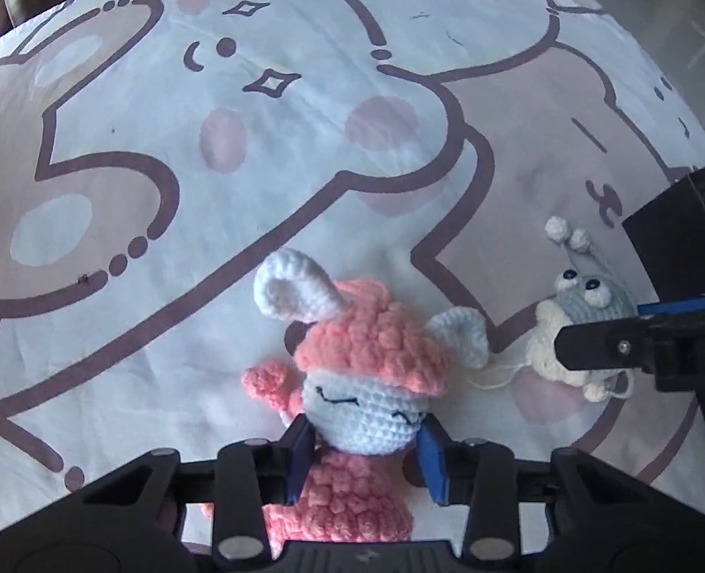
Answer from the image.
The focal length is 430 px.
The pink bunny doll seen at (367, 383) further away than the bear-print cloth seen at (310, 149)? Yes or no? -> no
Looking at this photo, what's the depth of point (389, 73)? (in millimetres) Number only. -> 258
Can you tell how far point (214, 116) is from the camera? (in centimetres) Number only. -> 23.3
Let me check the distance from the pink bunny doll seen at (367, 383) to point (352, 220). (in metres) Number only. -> 0.106
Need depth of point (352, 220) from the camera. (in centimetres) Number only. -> 21.5
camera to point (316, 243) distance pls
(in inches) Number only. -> 8.2
